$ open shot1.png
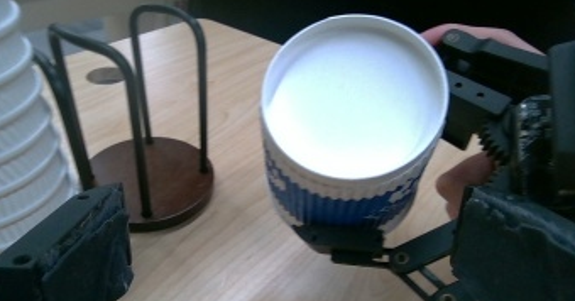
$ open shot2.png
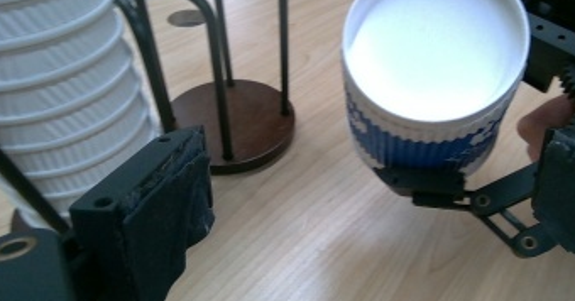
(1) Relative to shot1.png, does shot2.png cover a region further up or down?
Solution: Down
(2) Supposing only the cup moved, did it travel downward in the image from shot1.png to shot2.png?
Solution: No
